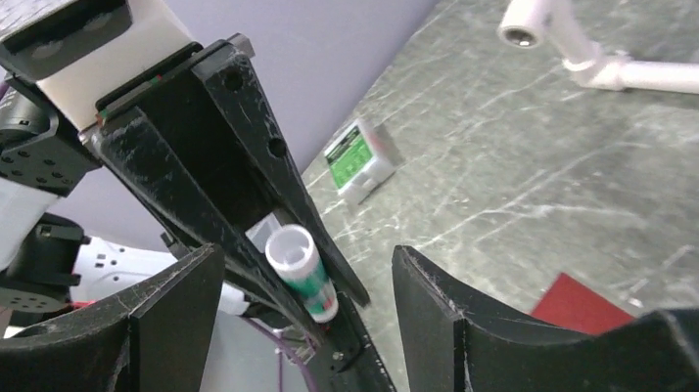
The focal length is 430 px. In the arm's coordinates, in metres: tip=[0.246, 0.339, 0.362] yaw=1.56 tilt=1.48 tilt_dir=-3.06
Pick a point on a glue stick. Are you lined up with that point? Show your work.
Glue stick: pixel (292, 254)
Where the gripper would land, going straight down: (621, 377)
Gap right in the picture: about -0.024 m
Gap up in the picture: about 0.012 m
Picture right, in the arm's axes = (cos(yaw), sin(yaw)) = (cos(1.56), sin(1.56)) = (0.011, 1.000)
Picture up, in the arm's axes = (-sin(yaw), cos(yaw)) = (-1.000, 0.011)
Move = gap right * picture right + gap up * picture up = -0.024 * (0.011, 1.000) + 0.012 * (-1.000, 0.011) = (-0.012, -0.024) m
Goal = tip + move = (0.246, 0.339) + (-0.012, -0.024) = (0.234, 0.315) m
Distance to move = sqrt((-0.012)^2 + (-0.024)^2) = 0.027 m
Lined up (within 0.02 m)? 0.027 >= 0.02, so no
